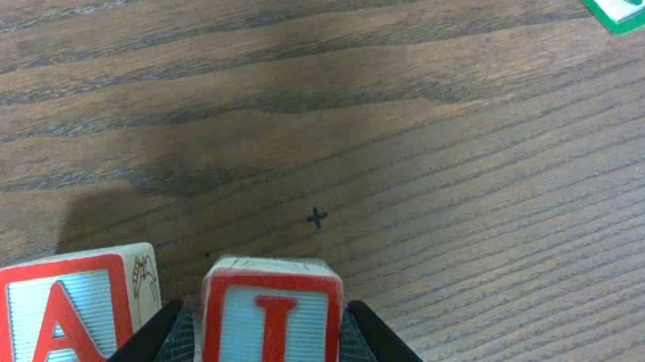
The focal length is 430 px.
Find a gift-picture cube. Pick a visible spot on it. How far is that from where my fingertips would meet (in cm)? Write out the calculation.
Where the fingertips would meet: pixel (259, 322), depth ~ 9.5 cm
Gift-picture cube: pixel (273, 297), depth ~ 9.0 cm
Ahead = object depth - fingertip depth = 9.0 - 9.5 = -0.5 cm
Right of the fingertips ~ 0.3 cm
Down from the fingertips ~ -0.7 cm
Total distance = sqrt(ahead**2 + right**2 + down**2) = sqrt((-0.5)**2 + 0.3**2 + (-0.7)**2) = 0.9 cm
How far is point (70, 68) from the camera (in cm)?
12.8
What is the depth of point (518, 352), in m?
0.12
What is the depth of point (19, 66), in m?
0.13
